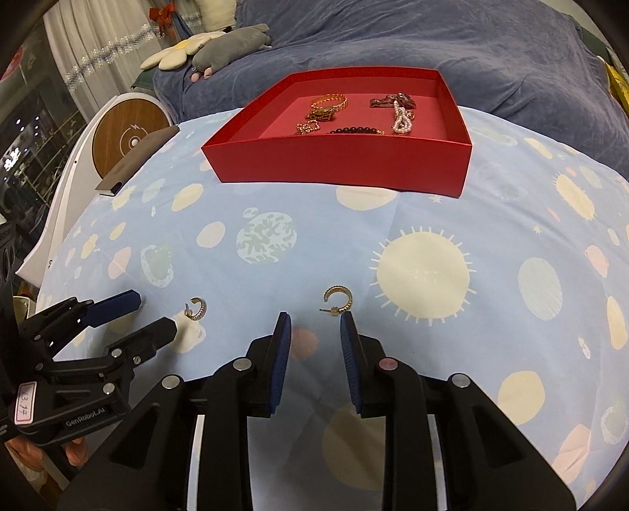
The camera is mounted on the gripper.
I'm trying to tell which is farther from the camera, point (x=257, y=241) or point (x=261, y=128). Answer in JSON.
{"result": "point (x=261, y=128)"}

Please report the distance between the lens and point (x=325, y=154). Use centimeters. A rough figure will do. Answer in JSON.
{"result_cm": 18}

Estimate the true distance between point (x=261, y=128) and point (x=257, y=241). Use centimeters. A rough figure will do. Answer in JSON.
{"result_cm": 19}

